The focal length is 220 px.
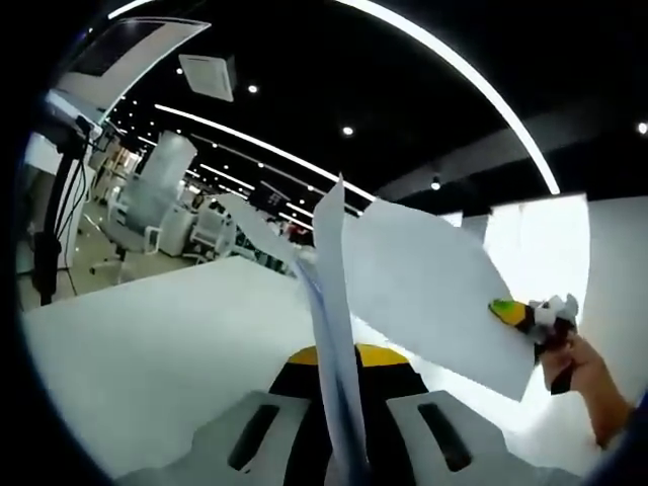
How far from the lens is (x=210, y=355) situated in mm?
147

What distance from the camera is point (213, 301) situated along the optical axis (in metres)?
0.28

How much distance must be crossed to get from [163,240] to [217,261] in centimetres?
303.5

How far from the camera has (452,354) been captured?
0.18 m

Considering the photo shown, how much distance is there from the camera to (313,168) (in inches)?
159.34

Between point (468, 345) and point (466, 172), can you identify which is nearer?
point (468, 345)

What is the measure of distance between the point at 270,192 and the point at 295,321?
2751 mm

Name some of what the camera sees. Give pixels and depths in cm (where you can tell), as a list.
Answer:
- wide white sheet [430,294]: 22.5 cm
- white table [152,344]

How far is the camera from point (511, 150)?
1777 mm

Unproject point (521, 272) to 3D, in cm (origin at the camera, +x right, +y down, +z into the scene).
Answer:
(226.6, 37.4, 199.3)

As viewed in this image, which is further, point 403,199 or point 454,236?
point 403,199

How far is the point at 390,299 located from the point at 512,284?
285.3 cm

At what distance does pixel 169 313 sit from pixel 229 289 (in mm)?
221

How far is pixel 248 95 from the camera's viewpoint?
2687 millimetres

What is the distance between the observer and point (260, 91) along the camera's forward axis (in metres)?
2.56

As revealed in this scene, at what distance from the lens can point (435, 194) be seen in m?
3.63

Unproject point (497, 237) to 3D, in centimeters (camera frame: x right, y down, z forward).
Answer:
(230.4, -9.0, 259.5)

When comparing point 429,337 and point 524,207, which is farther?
point 524,207
